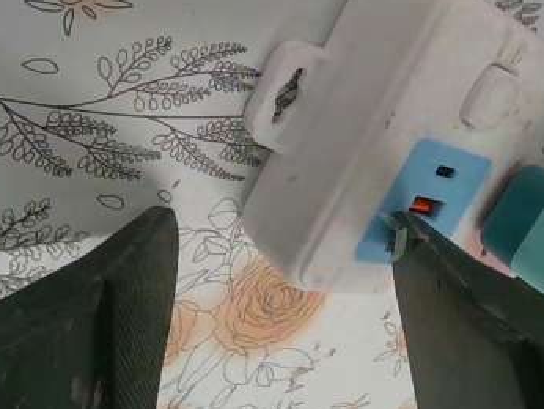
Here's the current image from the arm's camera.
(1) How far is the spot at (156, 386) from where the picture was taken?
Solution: 13.2 cm
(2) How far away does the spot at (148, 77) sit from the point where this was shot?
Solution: 13.0 cm
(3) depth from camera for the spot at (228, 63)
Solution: 13.8 cm
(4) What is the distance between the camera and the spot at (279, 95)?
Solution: 14.3 cm
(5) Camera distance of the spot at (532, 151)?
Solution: 16.7 cm
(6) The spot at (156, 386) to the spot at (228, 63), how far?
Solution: 7.1 cm
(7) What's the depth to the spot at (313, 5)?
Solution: 14.1 cm
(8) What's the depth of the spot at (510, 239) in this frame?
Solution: 16.4 cm
